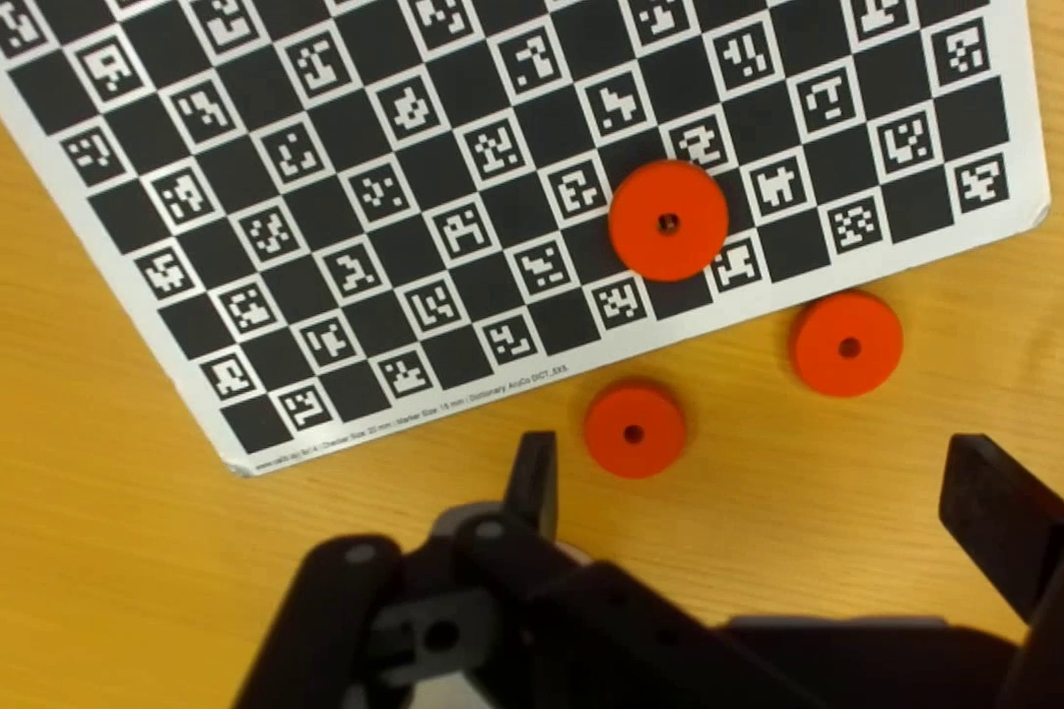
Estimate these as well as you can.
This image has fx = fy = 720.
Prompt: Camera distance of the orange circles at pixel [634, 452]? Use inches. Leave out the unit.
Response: 10

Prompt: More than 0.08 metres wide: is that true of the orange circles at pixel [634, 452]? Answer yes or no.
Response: no

